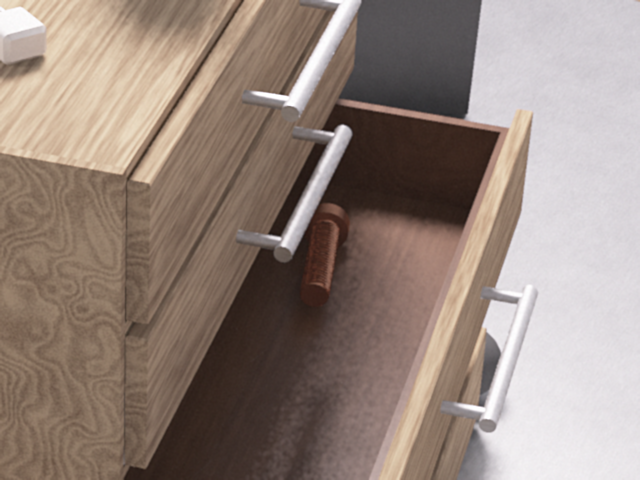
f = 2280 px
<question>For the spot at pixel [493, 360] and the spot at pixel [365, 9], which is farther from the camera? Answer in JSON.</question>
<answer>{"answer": "spot at pixel [365, 9]"}</answer>
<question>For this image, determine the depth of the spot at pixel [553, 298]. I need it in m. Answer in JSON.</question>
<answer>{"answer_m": 1.90}</answer>
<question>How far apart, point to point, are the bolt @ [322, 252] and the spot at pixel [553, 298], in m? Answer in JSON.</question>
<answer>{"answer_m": 0.42}</answer>
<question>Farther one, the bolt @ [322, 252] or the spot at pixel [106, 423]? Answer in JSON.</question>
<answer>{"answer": "bolt @ [322, 252]"}</answer>
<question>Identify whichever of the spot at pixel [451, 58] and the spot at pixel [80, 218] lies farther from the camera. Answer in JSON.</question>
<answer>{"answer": "spot at pixel [451, 58]"}</answer>
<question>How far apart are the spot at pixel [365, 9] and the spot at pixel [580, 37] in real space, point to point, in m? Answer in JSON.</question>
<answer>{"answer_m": 0.33}</answer>
